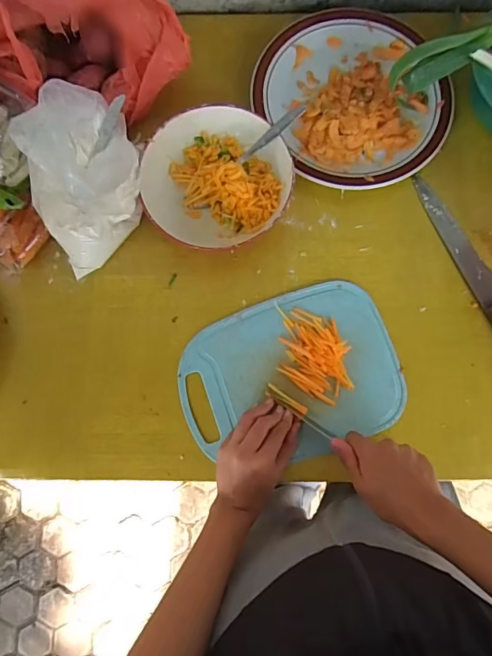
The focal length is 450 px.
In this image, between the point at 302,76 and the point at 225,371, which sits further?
the point at 302,76

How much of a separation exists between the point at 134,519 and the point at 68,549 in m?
0.197

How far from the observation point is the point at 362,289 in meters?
0.538

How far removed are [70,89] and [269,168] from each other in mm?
232

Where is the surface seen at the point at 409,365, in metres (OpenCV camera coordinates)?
(0.192, 0.044, 0.530)

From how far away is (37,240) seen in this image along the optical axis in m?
0.539

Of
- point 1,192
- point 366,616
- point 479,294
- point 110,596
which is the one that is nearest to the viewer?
point 366,616

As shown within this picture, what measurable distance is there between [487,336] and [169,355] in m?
0.374

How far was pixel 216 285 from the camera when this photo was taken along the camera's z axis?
1.781 ft

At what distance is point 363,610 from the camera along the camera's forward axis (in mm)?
326

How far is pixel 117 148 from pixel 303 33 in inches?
12.47

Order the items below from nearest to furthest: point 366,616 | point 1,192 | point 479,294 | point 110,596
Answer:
point 366,616 → point 1,192 → point 479,294 → point 110,596

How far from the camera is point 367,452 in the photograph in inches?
18.08

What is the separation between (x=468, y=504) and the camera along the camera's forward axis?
128.4 cm

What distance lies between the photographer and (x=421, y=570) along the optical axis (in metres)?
0.367

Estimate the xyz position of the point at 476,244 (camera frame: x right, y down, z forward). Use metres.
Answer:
(0.283, -0.102, 0.554)

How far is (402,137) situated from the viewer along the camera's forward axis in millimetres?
556

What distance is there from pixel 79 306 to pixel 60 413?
126 mm

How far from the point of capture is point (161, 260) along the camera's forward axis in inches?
21.71

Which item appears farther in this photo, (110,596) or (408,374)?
(110,596)

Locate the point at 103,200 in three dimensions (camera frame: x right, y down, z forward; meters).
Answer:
(-0.159, -0.143, 0.508)

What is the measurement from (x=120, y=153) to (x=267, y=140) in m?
0.176
